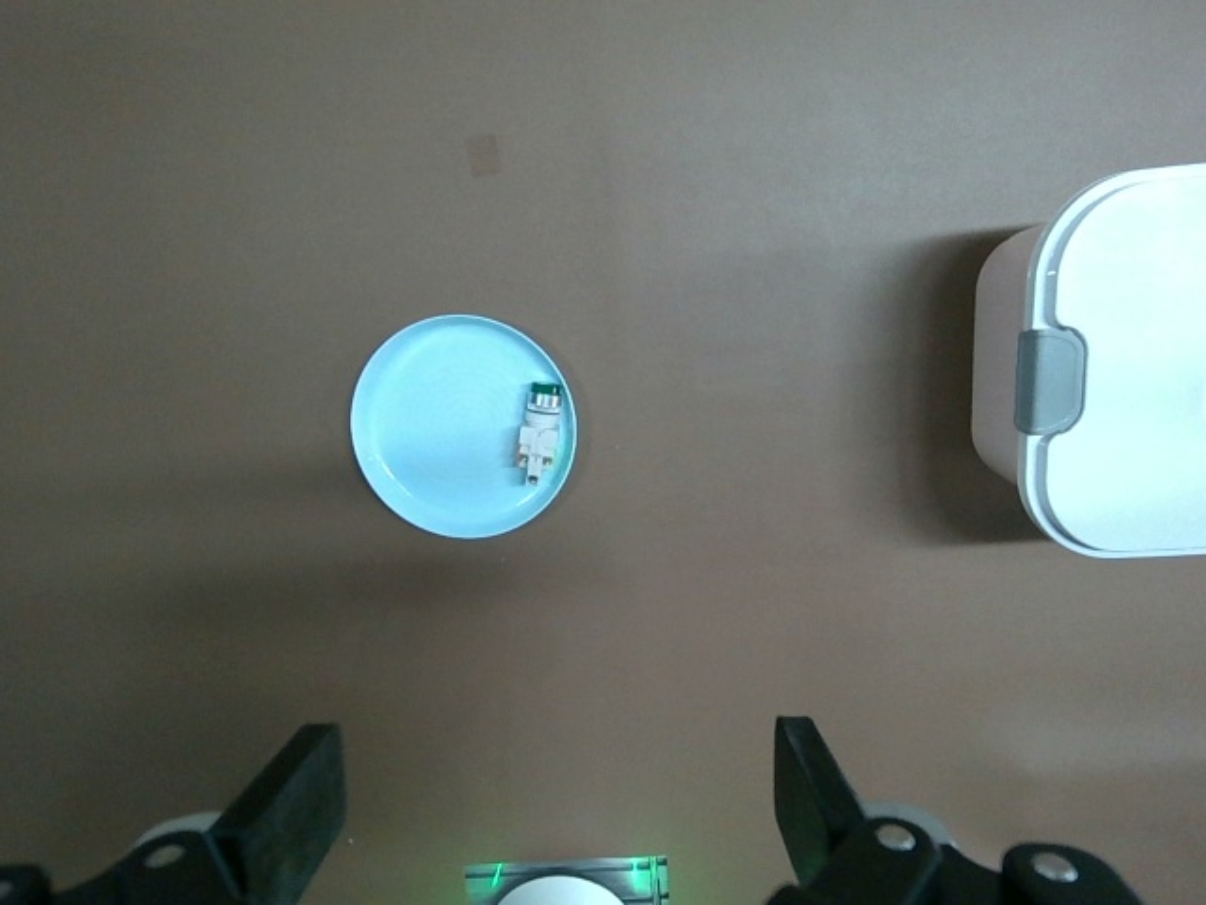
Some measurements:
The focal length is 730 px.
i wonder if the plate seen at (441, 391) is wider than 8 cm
Yes.

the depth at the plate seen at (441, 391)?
It's about 60.3 cm away.

